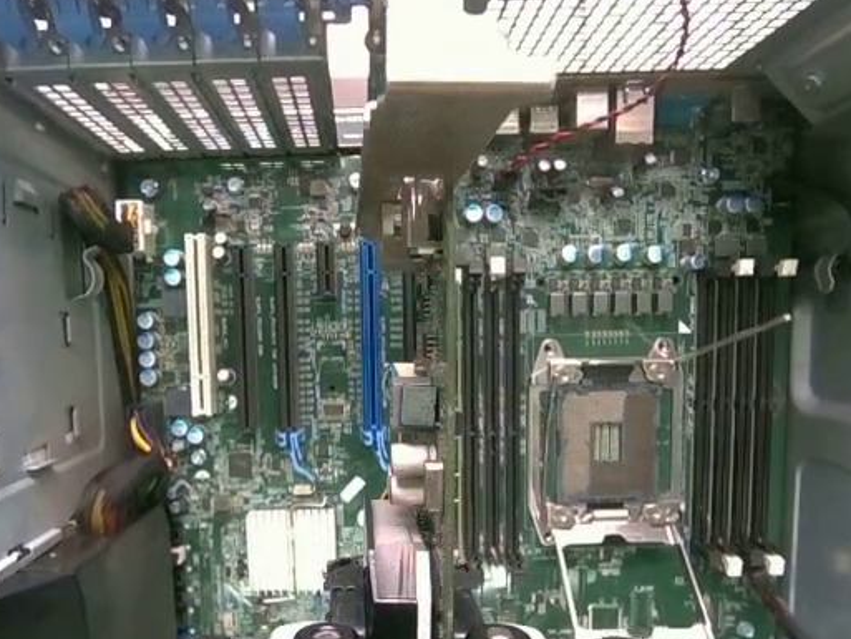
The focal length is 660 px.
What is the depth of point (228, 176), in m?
0.315
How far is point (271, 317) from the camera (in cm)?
32.0
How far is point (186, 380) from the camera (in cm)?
32.2
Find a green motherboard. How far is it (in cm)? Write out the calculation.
Pixel: (616, 246)
Endpoints: (142, 381), (785, 390)
Span in pixels = sqrt((785 - 142)^2 + (390 - 381)^2) = 643 px
Physical span: about 31.7 cm
Distance = focal length * physical span / span in pixels = 660 * 31.7 / 643 = 32.5 cm
